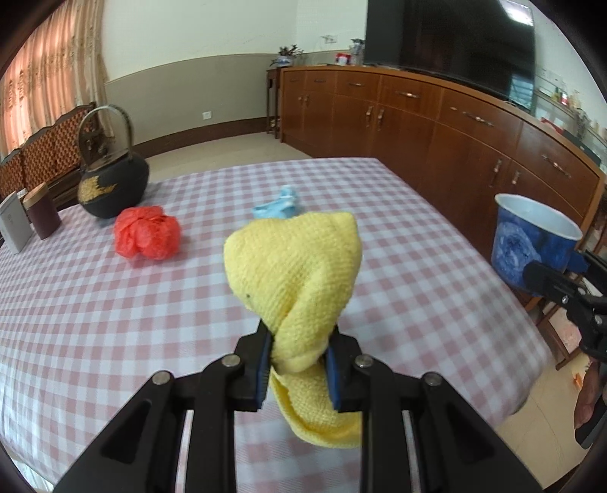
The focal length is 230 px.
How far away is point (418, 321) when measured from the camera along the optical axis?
184 mm

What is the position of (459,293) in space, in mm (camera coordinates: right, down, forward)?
(178, 38, 205)

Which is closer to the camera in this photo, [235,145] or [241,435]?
[241,435]

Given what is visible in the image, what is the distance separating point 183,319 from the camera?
183 millimetres

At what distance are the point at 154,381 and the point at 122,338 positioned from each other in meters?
0.152

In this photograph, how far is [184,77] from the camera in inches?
61.34

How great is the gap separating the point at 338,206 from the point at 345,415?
10.76 inches

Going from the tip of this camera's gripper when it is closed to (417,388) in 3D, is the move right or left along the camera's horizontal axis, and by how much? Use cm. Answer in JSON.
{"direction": "right", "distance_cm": 4.3}

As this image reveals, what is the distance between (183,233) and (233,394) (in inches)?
10.00

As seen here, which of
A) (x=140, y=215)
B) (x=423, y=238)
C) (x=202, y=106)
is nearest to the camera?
(x=140, y=215)

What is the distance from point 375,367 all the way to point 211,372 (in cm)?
5.7

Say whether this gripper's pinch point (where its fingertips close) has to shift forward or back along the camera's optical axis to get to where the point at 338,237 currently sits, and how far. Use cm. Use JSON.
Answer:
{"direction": "back", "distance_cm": 3.5}

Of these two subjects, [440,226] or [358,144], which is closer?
[440,226]

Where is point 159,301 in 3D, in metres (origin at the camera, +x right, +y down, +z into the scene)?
(-0.133, 0.041, 0.195)

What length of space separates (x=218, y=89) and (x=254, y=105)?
1.501 ft

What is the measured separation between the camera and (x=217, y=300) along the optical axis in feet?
0.655

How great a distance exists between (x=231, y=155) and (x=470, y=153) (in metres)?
1.755

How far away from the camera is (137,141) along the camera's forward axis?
1762mm

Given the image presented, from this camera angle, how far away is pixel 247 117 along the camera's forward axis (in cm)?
220.1

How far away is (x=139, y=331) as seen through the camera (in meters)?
0.168

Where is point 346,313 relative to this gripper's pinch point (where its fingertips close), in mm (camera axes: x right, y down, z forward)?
(43, 12, 62)

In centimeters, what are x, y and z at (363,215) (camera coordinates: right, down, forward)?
(9.1, -5.9, 30.4)

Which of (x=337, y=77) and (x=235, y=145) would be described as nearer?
(x=337, y=77)

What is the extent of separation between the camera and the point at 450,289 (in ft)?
0.690

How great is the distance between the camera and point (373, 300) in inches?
7.97

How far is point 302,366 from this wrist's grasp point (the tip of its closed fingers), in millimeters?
46

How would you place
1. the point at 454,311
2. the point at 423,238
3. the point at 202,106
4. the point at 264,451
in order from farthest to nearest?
the point at 202,106 > the point at 423,238 > the point at 454,311 > the point at 264,451
